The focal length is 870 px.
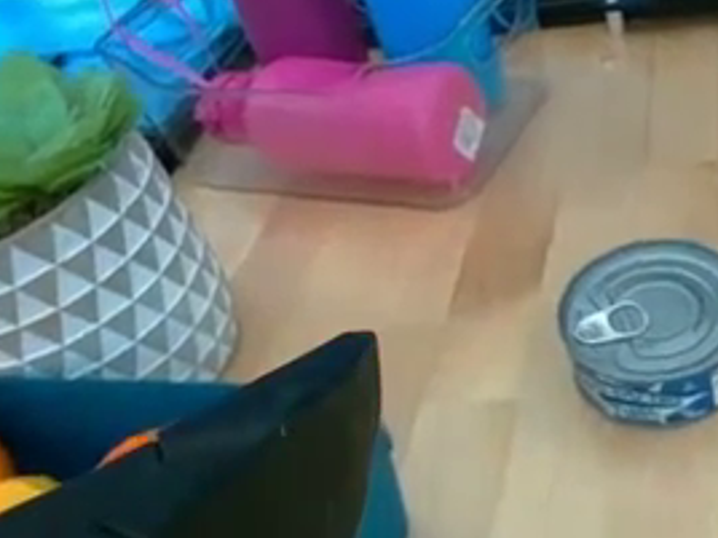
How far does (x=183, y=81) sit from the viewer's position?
65.4 cm

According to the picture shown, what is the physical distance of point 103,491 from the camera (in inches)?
2.87

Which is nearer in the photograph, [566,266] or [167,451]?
[167,451]

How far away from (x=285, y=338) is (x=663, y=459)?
0.701ft

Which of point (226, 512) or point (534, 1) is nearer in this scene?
point (226, 512)

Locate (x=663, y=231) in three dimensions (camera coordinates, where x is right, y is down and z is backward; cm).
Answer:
(16.7, -2.0, -45.7)

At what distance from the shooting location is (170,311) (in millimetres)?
441

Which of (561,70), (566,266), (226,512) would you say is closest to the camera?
(226,512)

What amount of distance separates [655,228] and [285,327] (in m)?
0.209

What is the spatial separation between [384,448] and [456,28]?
31.6cm

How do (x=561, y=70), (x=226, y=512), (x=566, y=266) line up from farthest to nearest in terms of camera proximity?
(x=561, y=70) > (x=566, y=266) > (x=226, y=512)

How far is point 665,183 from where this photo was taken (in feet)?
1.590

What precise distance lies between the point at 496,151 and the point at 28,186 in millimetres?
277

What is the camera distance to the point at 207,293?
46.4 centimetres

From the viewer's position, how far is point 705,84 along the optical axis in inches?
21.35

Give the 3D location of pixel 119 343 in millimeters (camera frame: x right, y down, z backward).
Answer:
(-103, 33, -426)

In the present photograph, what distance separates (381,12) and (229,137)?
0.130 metres

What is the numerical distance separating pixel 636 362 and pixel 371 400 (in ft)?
0.914

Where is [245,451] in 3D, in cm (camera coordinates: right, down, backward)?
(-0.9, 1.5, -7.8)

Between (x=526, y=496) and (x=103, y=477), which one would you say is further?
(x=526, y=496)

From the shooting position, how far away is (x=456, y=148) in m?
0.514

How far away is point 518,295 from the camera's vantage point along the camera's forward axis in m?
0.453

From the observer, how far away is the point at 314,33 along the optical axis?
0.603 meters
